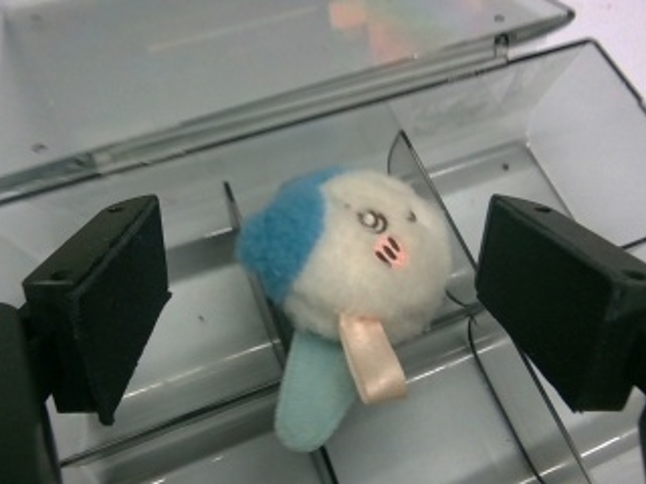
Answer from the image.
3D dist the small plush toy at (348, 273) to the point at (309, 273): 0.9 cm
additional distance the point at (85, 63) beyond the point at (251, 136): 5.0 cm
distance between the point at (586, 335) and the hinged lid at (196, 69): 16.2 cm
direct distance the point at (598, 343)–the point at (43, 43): 21.1 cm
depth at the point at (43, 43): 17.1 cm
